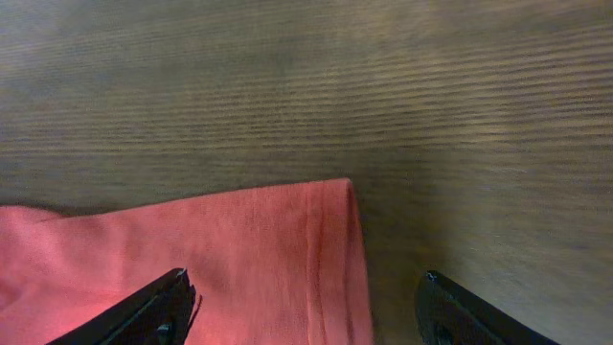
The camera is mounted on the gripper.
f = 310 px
Distance from the fingertips to the cloth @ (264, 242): 3.4 centimetres.
